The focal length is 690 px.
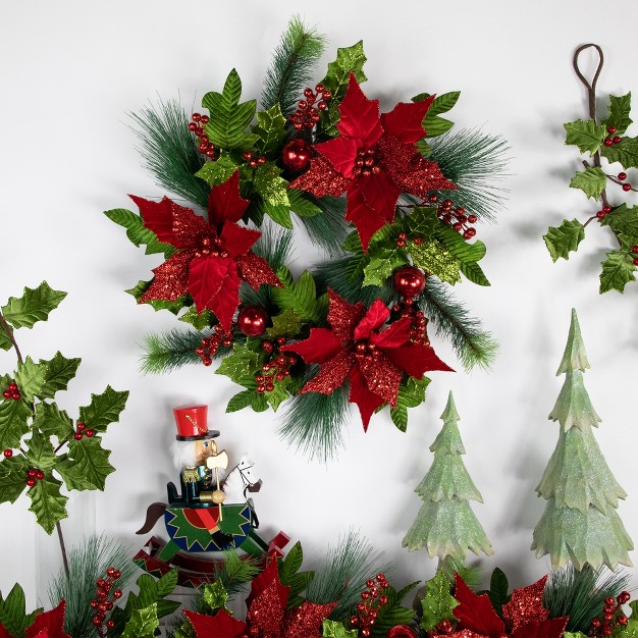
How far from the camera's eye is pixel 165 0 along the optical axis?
1.03m

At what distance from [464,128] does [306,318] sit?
14.5 inches

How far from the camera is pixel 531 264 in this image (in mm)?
1050

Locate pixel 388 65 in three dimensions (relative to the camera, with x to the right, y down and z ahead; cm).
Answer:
(10, -38, 102)

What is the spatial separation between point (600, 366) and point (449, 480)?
299 millimetres

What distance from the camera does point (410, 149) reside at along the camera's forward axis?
921 mm

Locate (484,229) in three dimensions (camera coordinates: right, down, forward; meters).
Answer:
(0.25, -0.13, 1.04)

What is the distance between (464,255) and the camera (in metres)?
0.97

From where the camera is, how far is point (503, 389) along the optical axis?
1.07 metres

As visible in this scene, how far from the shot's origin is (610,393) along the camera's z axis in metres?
1.07

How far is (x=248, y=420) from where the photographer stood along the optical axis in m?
1.08

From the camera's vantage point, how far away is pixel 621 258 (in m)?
1.01

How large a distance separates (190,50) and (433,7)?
1.21ft

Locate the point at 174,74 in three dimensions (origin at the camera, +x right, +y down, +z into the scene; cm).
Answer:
(-22, -37, 104)

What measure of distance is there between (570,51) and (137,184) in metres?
0.68

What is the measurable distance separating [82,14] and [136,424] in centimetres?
63

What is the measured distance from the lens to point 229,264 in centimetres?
95

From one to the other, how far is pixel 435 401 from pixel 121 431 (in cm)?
50
